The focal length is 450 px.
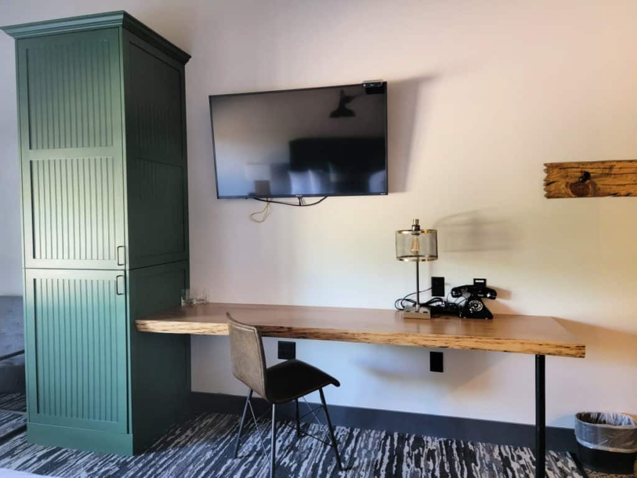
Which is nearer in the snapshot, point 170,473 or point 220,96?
point 170,473

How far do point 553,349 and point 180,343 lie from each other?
213cm

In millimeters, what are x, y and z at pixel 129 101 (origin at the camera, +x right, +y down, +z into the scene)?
(-1003, -728, 2379)

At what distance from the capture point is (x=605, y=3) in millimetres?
2314

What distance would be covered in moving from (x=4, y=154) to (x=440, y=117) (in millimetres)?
3054

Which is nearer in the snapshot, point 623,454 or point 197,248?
point 623,454

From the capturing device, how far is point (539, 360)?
6.61 ft

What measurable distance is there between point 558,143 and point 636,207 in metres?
0.50

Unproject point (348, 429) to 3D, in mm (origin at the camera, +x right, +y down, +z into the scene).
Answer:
(178, 1145, 2691)

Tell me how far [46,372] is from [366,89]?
2.38 m

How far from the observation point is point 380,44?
103 inches

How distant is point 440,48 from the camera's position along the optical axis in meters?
2.53

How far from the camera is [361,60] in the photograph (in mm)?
2646

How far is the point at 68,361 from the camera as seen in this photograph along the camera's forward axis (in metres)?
2.47

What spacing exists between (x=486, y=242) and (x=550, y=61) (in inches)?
40.1

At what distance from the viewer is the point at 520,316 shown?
243 cm

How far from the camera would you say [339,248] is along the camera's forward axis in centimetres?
272

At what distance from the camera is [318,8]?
8.86ft

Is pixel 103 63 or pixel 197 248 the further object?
pixel 197 248

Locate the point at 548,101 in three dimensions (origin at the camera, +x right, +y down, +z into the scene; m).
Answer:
(1.23, -0.73, 2.40)

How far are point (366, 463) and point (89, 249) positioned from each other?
1858 millimetres
